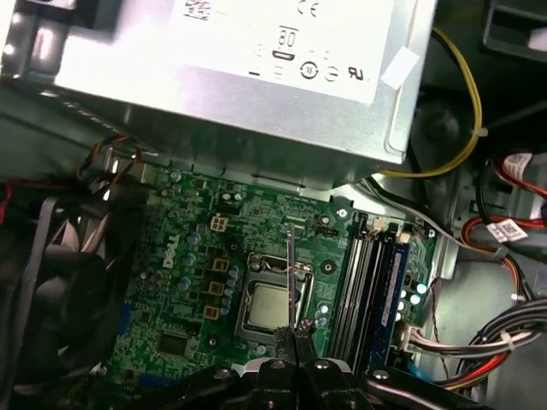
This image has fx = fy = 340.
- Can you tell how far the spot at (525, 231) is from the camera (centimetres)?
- 19.1cm, roughly.
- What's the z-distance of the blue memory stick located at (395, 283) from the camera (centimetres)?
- Approximately 24.0cm.
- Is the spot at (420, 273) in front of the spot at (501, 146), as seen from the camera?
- No.
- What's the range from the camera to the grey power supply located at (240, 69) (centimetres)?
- Roughly 12.2cm from the viewpoint.
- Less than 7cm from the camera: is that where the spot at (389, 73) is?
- No.
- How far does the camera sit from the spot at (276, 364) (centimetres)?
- Approximately 10.8cm.
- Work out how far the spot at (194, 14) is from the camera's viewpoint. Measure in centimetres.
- I'd say 12.2cm.
